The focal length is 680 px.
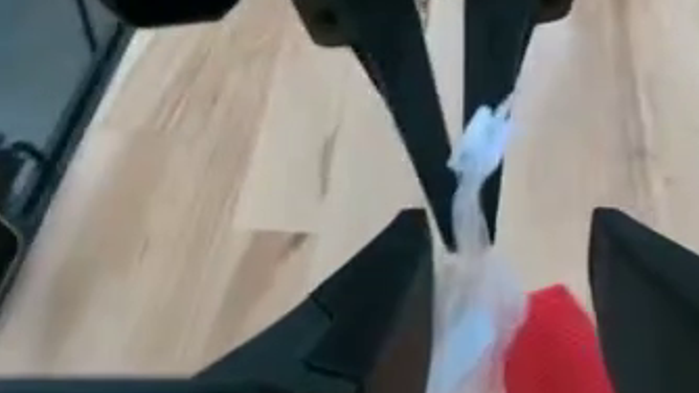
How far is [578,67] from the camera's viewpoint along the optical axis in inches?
15.43

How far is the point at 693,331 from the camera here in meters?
0.067

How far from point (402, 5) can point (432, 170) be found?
1.50 inches

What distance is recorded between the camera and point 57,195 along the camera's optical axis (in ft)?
1.253

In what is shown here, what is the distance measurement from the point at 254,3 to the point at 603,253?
1.311 feet

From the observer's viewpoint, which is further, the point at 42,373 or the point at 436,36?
the point at 436,36

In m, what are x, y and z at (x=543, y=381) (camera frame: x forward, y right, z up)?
(0.259, 0.074, -0.071)

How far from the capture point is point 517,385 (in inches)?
10.54

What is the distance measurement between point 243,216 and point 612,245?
11.19 inches

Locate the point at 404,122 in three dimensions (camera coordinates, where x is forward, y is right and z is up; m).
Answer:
(0.149, 0.012, 0.016)

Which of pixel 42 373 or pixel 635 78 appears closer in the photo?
pixel 42 373

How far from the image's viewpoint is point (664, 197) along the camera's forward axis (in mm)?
334

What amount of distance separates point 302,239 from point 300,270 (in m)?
0.017

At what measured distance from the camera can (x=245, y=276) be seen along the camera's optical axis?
0.340 metres

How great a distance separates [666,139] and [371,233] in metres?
0.170

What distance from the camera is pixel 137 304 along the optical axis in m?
0.339

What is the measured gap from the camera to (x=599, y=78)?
384 mm

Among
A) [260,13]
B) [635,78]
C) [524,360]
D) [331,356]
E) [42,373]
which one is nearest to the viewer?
[331,356]

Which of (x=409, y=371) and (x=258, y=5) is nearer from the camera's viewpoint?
(x=409, y=371)

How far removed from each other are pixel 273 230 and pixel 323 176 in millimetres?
40

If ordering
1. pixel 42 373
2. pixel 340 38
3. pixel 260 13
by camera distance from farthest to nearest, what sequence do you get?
pixel 260 13 > pixel 42 373 > pixel 340 38

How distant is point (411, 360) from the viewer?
0.081m

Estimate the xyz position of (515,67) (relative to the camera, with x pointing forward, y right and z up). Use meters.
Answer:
(0.146, 0.037, 0.029)
